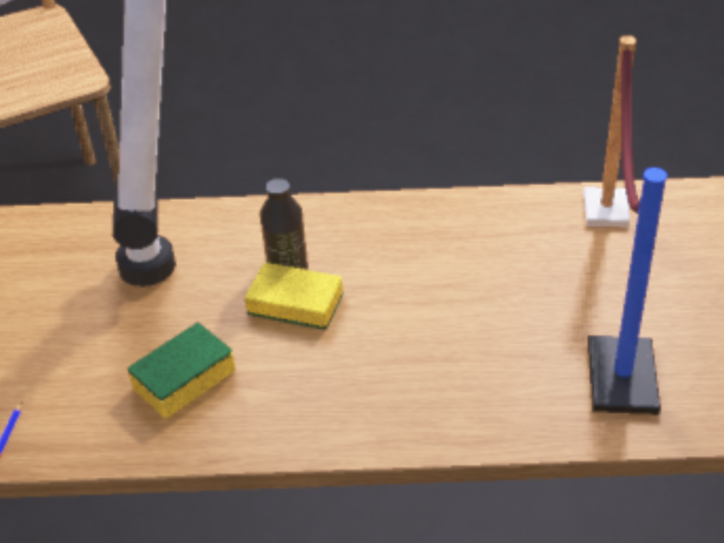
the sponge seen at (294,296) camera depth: 1.43 m
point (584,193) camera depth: 1.59 m
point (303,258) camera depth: 1.49 m
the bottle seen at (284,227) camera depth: 1.44 m
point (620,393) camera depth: 1.31 m
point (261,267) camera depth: 1.48 m
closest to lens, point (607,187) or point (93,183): point (607,187)
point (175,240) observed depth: 1.58 m
